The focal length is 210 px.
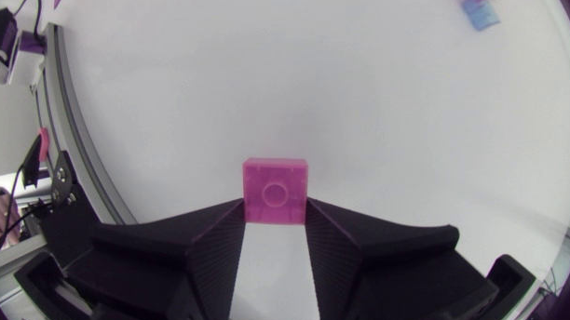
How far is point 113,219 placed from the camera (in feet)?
0.446

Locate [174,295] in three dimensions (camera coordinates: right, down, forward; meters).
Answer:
(-0.021, 0.027, 0.031)

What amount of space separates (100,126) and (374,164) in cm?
25.4

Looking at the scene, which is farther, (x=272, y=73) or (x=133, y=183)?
(x=133, y=183)

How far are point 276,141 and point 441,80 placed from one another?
13.7 centimetres

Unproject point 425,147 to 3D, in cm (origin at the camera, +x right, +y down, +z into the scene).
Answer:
(10.3, -0.8, 13.1)

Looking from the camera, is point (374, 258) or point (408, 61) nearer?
point (374, 258)

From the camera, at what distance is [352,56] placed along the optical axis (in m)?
0.128

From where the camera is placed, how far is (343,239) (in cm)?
5.4

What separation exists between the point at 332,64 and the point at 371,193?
0.305ft

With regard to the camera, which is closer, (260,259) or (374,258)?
(374,258)

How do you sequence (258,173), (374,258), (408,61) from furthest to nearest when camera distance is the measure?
1. (408,61)
2. (258,173)
3. (374,258)

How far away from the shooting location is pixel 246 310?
16.5 cm

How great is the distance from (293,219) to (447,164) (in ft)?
0.424

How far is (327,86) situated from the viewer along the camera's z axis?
0.133 meters

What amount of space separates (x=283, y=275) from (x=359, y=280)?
0.431 feet

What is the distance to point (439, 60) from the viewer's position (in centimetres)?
12.1

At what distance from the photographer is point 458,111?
0.124m

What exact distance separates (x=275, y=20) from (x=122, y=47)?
0.509 ft

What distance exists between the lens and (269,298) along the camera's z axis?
159 millimetres

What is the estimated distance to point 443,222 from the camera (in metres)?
0.137

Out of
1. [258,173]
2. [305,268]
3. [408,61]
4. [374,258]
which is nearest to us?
[374,258]

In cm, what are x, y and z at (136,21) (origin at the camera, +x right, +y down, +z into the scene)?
(-14.6, -13.5, 13.6)
